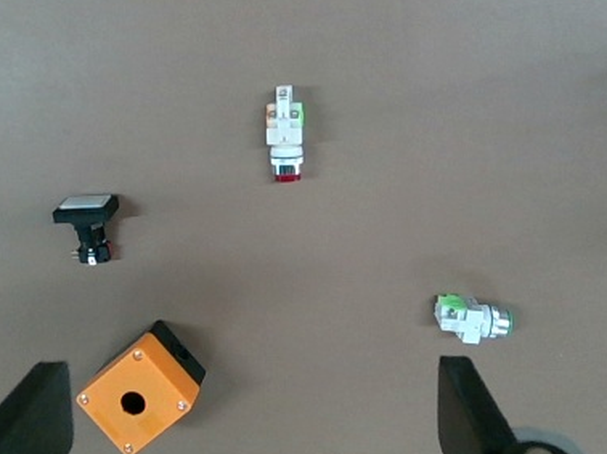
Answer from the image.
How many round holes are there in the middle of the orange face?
There is one round hole.
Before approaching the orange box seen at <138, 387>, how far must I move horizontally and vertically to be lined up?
Move 0.125 m left and 0.181 m down to align with the orange box seen at <138, 387>.
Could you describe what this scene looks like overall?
A few small parts that look like electrical switches or buttons are spread out on a plain grey-brown surface, along with an orange and black box that has a round hole in its face. Dark shapes that are probably the gripper's fingers poke in at the bottom corners.
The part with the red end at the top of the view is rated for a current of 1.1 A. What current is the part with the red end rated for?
It is rated for 1.1 A.
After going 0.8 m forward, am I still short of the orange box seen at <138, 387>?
no
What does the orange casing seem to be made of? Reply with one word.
Plastic
